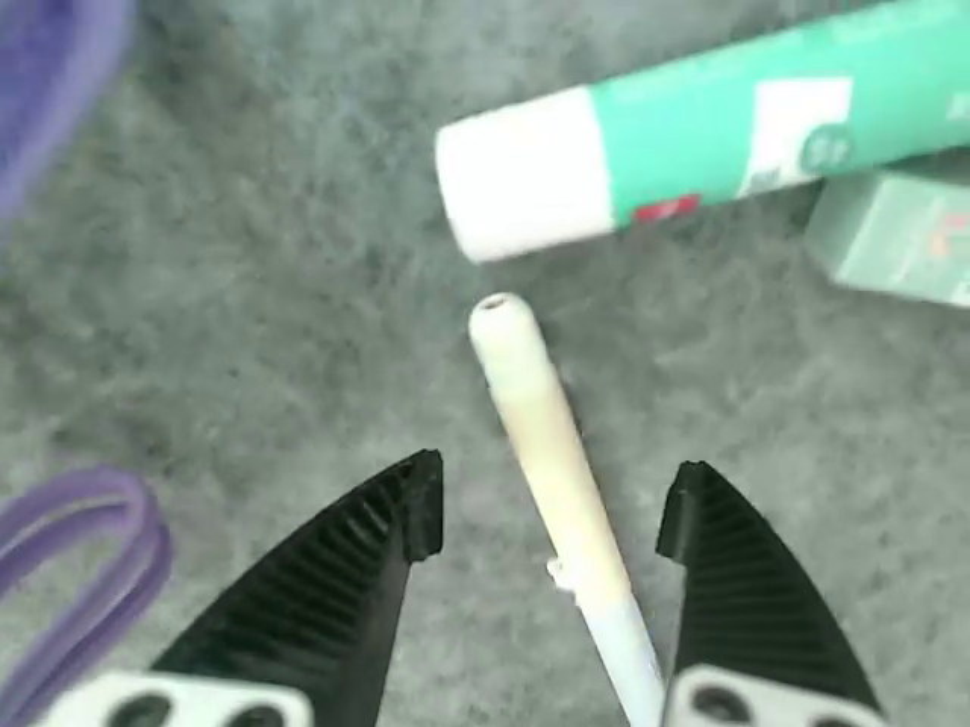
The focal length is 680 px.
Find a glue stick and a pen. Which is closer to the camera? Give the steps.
Glue stick: at (682, 144), depth ≈ 8.6 cm
Pen: at (553, 439), depth ≈ 12.6 cm
Compare the depths: 8.6 < 12.6
Closer: glue stick
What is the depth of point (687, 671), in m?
0.078
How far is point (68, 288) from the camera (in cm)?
12.2
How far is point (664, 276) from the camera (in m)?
0.115
